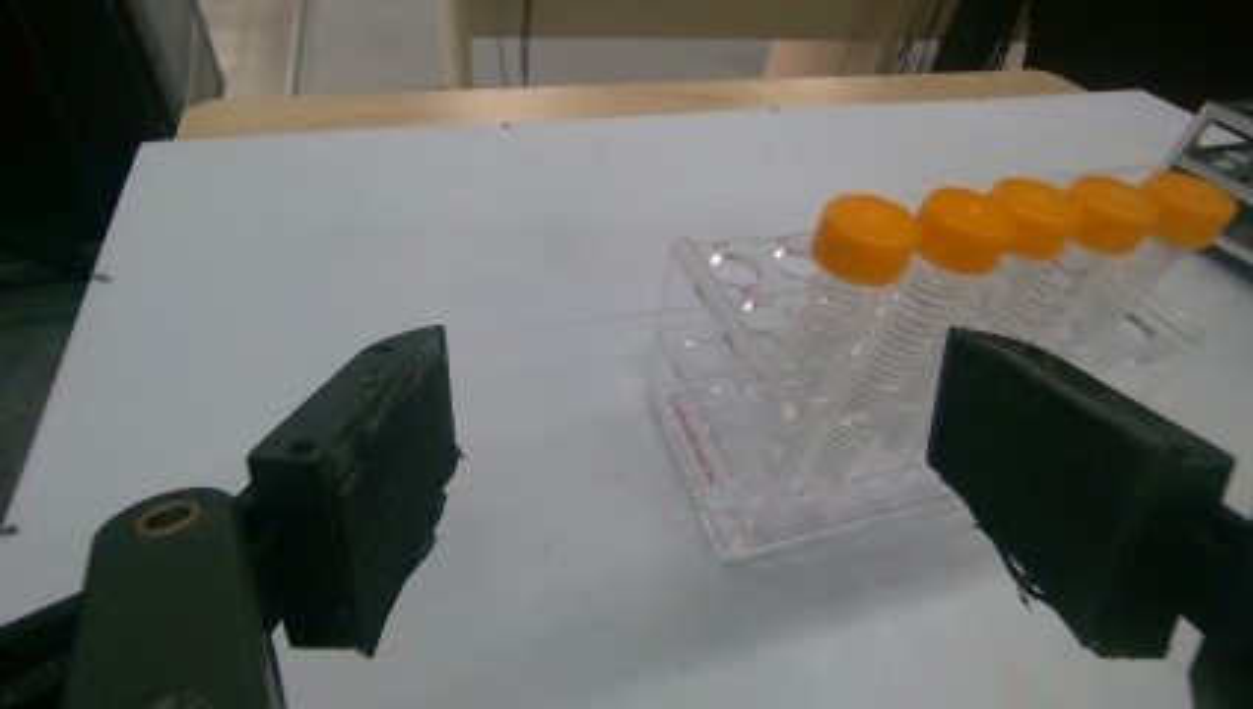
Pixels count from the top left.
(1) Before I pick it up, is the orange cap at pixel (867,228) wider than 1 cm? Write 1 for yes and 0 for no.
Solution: 1
